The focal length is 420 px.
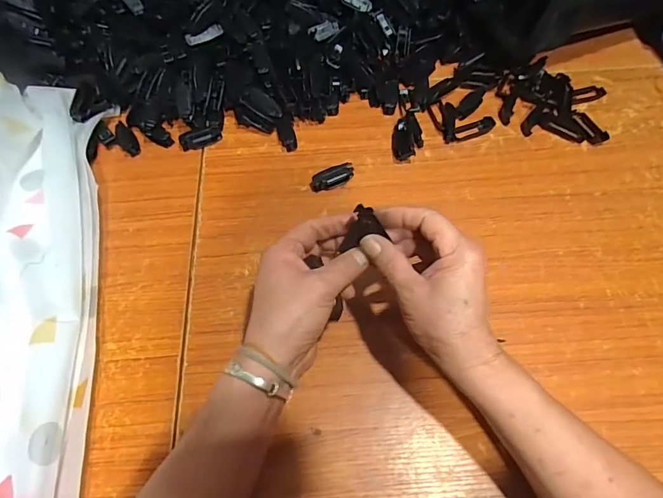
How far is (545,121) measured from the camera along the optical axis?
51.4 centimetres

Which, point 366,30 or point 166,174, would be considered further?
point 366,30

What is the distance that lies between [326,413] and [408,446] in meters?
0.075

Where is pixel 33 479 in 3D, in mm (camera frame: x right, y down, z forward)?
(-228, 177, 324)

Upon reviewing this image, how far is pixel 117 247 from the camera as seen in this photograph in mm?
448

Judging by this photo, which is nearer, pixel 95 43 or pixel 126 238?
pixel 126 238

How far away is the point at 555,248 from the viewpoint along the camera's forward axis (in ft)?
1.450

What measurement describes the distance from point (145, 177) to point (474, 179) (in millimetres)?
383

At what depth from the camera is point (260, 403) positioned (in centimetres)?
28.8

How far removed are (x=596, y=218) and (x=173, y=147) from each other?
48.7 centimetres

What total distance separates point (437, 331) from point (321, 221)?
0.132m

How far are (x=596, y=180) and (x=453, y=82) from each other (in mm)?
212

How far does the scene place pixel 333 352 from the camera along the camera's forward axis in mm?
398

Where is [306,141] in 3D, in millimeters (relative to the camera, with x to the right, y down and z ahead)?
(-30, -130, 512)

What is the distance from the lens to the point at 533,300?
1.367ft

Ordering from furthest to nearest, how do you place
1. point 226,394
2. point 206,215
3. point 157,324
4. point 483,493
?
point 206,215 → point 157,324 → point 483,493 → point 226,394

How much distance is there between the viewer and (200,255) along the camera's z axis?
0.441 meters

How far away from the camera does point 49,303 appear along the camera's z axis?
1.334 ft

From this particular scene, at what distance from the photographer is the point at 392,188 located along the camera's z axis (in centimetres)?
47.7

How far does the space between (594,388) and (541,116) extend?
0.312m

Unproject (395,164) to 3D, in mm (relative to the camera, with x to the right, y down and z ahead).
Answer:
(75, -99, 494)

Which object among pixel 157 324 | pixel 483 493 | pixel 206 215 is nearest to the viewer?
pixel 483 493

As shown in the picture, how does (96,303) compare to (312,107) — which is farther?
(312,107)
